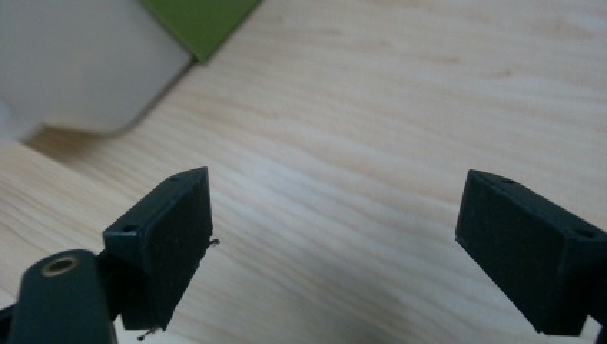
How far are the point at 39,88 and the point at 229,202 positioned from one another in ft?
0.31

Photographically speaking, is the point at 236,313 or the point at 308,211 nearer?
the point at 236,313

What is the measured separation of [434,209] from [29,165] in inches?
8.61

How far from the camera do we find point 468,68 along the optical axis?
204 millimetres

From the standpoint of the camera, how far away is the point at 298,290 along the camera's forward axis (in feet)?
0.43

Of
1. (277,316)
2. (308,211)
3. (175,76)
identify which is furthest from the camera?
(175,76)

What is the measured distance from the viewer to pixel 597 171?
15.7cm

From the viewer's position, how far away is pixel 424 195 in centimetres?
15.4

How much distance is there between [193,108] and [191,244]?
13.2 centimetres

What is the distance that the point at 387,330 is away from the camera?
0.12 metres

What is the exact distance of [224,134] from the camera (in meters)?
0.18

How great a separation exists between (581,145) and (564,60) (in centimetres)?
7.4

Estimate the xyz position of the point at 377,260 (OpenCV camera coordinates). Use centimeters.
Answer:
(3.3, 3.8, 13.7)

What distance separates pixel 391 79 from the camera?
20.1 cm

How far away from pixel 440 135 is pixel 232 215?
0.12 meters

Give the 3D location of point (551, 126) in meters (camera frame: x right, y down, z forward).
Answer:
(0.141, -0.026, 0.174)

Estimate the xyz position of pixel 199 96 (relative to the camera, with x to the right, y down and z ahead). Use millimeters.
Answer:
(-66, -49, 199)

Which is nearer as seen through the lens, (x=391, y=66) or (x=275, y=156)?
(x=275, y=156)

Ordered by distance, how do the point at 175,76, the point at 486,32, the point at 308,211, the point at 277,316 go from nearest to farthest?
the point at 277,316
the point at 308,211
the point at 175,76
the point at 486,32

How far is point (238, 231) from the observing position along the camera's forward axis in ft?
0.48

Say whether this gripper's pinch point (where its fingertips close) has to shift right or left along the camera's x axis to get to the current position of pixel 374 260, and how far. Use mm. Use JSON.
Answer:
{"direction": "right", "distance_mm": 23}

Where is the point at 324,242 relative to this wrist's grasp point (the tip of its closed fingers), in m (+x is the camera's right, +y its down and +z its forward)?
(0.001, 0.024, 0.030)

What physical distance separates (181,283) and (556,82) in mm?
238

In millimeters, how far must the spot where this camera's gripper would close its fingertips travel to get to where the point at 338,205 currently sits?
42

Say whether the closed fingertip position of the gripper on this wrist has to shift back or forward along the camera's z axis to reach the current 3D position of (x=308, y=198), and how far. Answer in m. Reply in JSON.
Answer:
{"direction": "forward", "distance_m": 0.043}

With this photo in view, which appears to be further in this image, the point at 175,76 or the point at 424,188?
the point at 175,76

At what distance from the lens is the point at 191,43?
197mm
